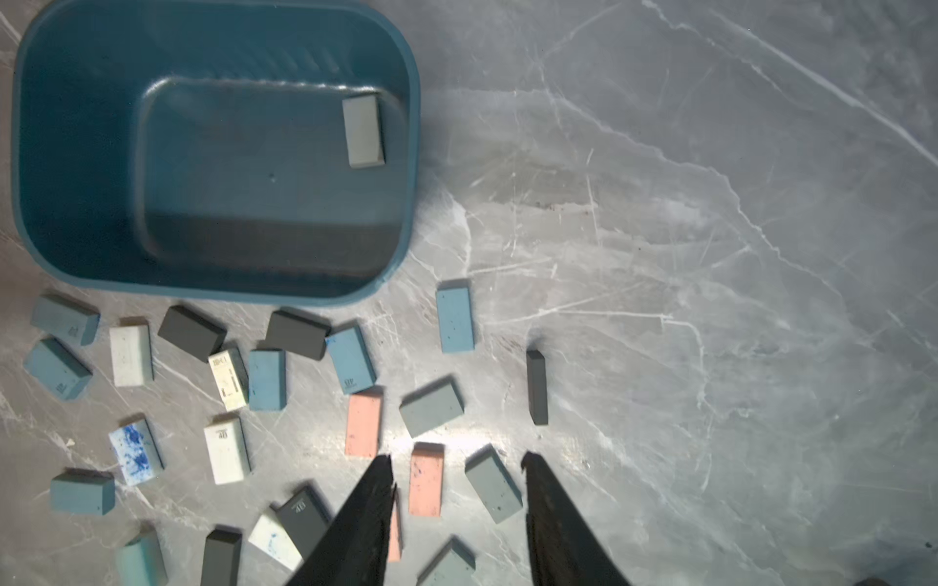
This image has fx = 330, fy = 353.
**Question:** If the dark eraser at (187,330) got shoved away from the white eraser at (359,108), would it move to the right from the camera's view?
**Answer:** no

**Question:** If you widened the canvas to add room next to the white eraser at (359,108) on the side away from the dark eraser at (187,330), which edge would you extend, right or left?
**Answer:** right

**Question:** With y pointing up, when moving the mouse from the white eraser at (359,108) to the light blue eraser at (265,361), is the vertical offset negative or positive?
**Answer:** negative

